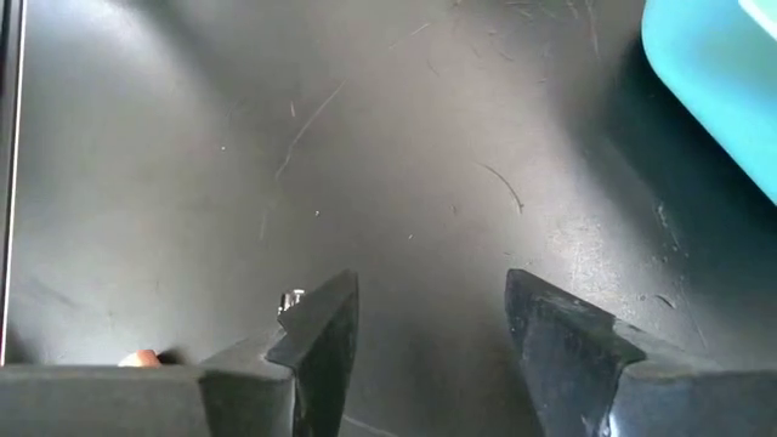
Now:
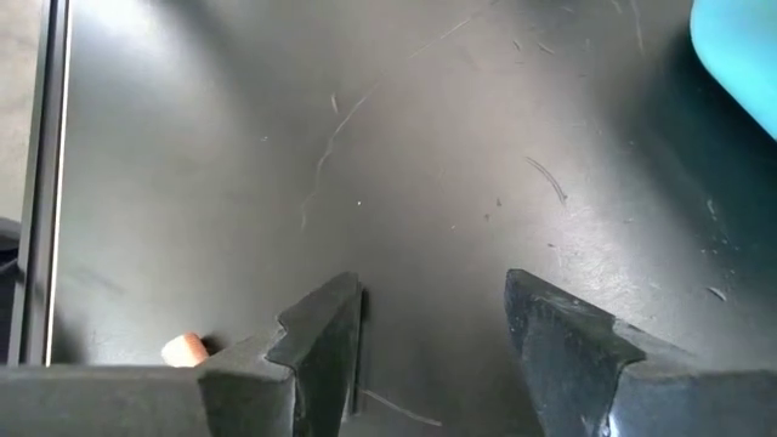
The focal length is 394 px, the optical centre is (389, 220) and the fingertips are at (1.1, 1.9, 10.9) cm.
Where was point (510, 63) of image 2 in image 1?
[470, 69]
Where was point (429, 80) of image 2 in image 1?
[391, 84]
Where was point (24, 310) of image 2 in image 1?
out of view
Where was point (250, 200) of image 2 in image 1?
[213, 209]
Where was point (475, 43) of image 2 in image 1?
[437, 48]
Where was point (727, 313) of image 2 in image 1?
[677, 320]
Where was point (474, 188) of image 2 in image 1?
[432, 196]
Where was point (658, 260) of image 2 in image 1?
[611, 267]
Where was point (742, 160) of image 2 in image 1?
[691, 168]
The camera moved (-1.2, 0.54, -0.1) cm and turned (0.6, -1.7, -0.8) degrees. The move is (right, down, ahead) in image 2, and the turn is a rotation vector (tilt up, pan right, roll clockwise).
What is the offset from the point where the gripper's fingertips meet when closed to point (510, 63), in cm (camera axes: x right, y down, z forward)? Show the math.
In image 1: (470, 69)
Lens distortion: small
Corrected for the turn = (470, 69) rotated by (-0.6, 1.7, 0.8) degrees = (484, 74)
Parallax in x = 484 − 510 = -26 px
Pixels from centre = 484 − 389 = 95 px
Depth = (focal length × move right − pixels from centre × move ahead) / parallax = (394 × (-1.2) − 95 × (-0.1)) / (-26) = (-472.8 − (-9.5)) / (-26) = -463.3 / (-26) = 17.8 cm
Right of the camera = (x − centre x) × depth / focal length = (510 − 389) × 17.8 / 394 = 5.5 cm
Down from the camera = (y − centre y) × depth / focal length = (63 − 220) × 17.8 / 394 = -7.1 cm
From the fingertips = (right, down, depth) − fingertips = (5.5, -7.1, 17.8) − (1.1, 1.9, 10.9) = (4.4, -9.0, 6.9) cm
Would closing now pinch that exact spot? no
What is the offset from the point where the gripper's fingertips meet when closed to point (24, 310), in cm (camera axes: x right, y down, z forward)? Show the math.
In image 1: out of view, so can't triangulate
Estimated depth ≈ 19.8 cm
Right of the camera ≈ -18.6 cm
Down from the camera ≈ 4.5 cm
From the fingertips = (right, down, depth) − fingertips = (-18.6, 4.5, 19.8) − (1.1, 1.9, 10.9) = (-19.7, 2.6, 8.9) cm
Would closing now pinch that exact spot? no
